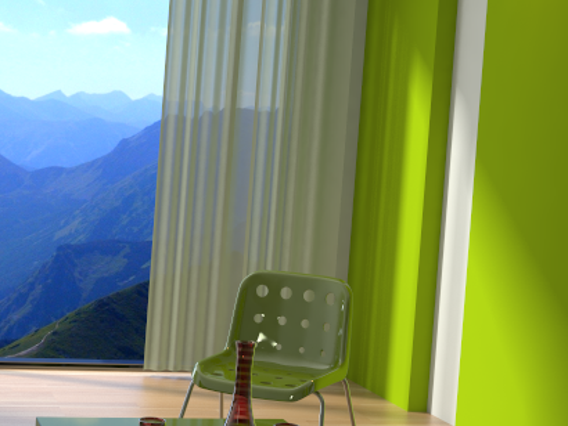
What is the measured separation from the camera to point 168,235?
6.34 metres

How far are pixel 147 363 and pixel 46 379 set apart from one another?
0.58 meters

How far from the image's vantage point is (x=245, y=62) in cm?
643

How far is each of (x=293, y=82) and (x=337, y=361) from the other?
2.37 m

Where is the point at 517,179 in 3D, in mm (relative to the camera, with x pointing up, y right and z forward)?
(142, 960, 5124)

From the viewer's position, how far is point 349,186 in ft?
22.3

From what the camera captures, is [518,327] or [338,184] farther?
[338,184]

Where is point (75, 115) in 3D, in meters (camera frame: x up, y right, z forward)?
(0.99, -2.12, 12.36)

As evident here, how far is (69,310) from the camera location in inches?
491

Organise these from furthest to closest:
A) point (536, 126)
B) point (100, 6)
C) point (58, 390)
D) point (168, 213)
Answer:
point (100, 6) > point (168, 213) > point (58, 390) > point (536, 126)

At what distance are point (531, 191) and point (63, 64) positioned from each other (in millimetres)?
8097

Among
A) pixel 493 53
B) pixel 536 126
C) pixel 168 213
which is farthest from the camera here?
pixel 168 213

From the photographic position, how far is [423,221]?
5.97 m

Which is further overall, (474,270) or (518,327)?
(474,270)

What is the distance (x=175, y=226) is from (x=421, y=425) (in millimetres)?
1640

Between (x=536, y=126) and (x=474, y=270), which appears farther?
(x=474, y=270)

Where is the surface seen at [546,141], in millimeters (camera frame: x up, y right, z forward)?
(284, 1037, 4923)

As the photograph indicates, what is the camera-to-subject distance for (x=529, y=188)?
5.03 m

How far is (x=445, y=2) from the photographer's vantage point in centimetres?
592

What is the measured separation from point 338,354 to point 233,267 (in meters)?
2.02

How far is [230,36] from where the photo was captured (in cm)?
639

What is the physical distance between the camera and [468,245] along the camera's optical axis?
18.0 ft

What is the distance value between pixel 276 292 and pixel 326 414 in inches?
51.0
